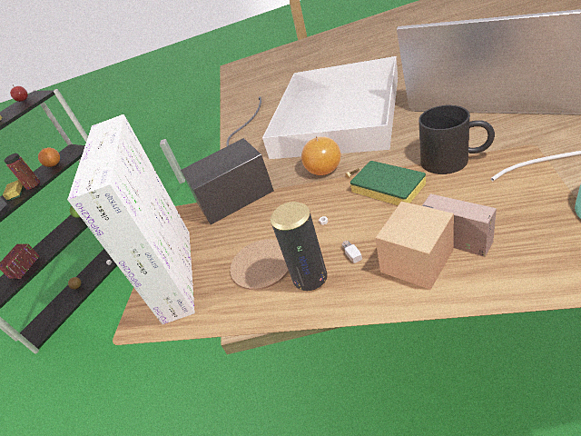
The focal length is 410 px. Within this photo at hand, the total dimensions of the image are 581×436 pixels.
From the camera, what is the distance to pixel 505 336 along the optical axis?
129.3cm

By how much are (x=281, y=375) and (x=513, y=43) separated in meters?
1.10

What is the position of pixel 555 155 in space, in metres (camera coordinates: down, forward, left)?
(-0.098, 0.689, -0.417)

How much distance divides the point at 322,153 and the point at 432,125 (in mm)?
195

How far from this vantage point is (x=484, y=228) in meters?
0.55

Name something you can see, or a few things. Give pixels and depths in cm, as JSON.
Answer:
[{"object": "bin", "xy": [336, 109], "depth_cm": 98.5}, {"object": "box", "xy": [134, 218], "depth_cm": 50.4}, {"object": "plug", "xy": [351, 252], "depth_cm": 62.7}]

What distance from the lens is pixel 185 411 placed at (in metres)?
1.34

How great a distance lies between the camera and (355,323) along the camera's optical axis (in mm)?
551

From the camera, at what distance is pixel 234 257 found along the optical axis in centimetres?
69.2

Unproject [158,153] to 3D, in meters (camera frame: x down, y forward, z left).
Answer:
(-0.434, 2.743, 0.899)

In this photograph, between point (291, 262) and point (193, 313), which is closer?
point (291, 262)

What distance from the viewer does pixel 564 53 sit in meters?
0.68

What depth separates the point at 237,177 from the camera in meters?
0.75

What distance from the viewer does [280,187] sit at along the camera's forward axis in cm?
81.6

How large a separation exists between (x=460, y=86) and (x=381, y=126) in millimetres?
168

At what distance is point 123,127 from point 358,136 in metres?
0.44
